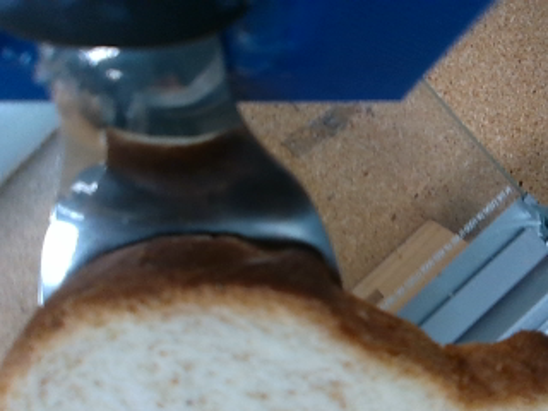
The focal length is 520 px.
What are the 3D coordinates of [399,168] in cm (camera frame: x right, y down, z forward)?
(5.7, -1.7, 25.3)

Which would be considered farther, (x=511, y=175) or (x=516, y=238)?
(x=511, y=175)

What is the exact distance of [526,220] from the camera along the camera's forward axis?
0.637ft

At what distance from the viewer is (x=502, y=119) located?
25.8 centimetres

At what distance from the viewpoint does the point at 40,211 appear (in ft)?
0.74

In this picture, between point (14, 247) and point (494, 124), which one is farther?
point (494, 124)

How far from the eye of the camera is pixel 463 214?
0.27 meters

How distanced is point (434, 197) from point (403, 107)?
0.05 metres

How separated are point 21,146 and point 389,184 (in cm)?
16.1

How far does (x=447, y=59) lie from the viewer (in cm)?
24.5

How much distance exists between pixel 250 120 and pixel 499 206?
0.11 m

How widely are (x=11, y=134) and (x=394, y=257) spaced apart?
17.7cm

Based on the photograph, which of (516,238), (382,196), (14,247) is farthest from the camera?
(382,196)

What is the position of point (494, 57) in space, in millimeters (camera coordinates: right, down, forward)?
(100, -69, 249)

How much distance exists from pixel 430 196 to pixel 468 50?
7.0cm

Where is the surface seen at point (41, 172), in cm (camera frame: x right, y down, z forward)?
(-10.1, -1.3, 22.3)

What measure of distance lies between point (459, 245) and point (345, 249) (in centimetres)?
7.2

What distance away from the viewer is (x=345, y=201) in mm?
252

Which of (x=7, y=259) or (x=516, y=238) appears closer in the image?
(x=516, y=238)

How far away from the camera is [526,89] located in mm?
256

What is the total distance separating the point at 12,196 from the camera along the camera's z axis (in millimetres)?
223

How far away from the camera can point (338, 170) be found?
0.25 meters

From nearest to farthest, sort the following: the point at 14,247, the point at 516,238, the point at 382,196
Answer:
the point at 516,238 < the point at 14,247 < the point at 382,196
